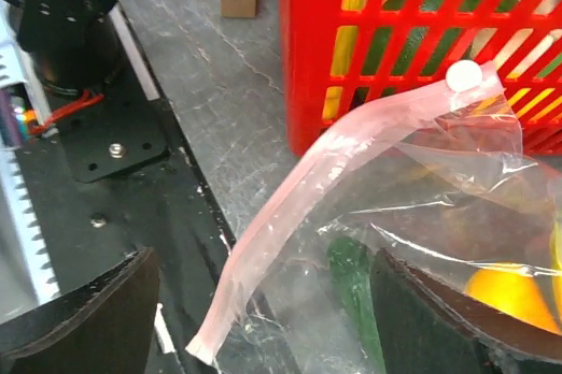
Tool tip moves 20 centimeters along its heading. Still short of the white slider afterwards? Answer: no
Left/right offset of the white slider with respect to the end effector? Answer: right 9.4 centimeters
